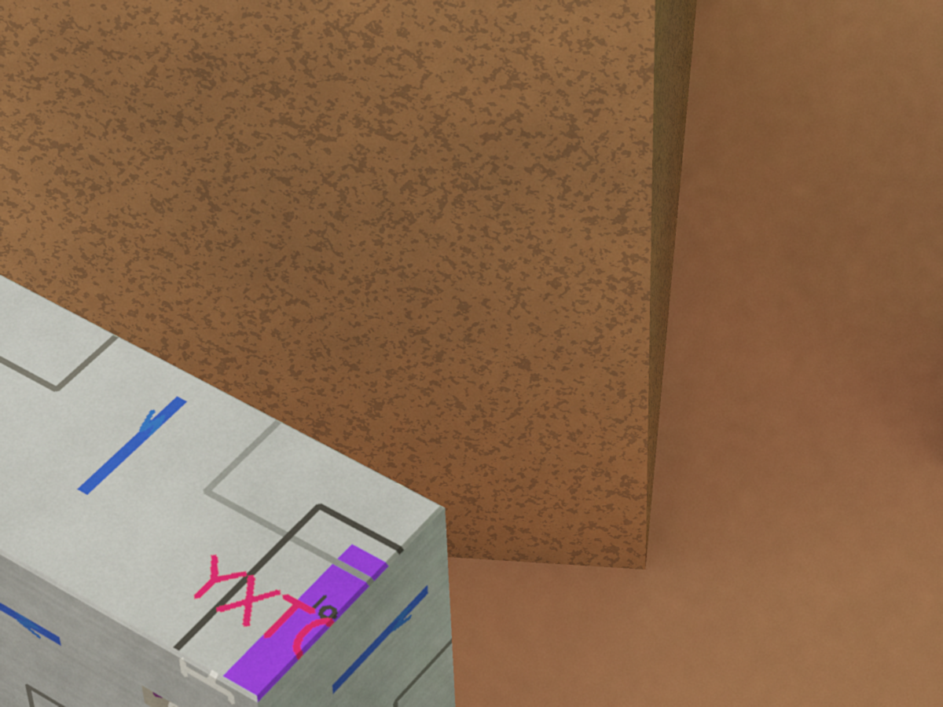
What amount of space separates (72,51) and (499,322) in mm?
138

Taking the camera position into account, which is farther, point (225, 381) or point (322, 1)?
point (225, 381)

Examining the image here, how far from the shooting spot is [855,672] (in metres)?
0.872

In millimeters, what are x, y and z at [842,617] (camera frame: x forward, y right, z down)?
(887, 106, 75)

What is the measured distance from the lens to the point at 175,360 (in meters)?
0.860

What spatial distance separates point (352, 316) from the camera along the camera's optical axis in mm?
840

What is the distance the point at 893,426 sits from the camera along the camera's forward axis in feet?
3.079

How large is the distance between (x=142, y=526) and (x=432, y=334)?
0.681 ft

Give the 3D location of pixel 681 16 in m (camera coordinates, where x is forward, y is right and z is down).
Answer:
(0.942, 0.064, -0.102)

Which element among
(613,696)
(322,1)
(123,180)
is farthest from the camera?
(613,696)

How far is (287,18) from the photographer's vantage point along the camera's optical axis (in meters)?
0.768

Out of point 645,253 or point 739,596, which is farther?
point 739,596

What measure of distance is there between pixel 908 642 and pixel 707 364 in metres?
0.123

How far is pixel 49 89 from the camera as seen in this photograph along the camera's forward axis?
79.3 centimetres

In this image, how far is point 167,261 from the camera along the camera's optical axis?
833mm

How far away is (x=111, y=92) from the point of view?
79.2 centimetres

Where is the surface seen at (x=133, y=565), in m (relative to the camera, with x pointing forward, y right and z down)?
(0.639, -0.070, 0.044)

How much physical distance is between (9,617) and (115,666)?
31 millimetres

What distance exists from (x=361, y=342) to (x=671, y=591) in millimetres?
123

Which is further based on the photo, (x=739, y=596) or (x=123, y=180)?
(x=739, y=596)

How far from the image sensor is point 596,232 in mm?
808

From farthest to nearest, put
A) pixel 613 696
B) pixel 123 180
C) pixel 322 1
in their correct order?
1. pixel 613 696
2. pixel 123 180
3. pixel 322 1

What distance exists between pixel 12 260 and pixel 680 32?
22.3cm
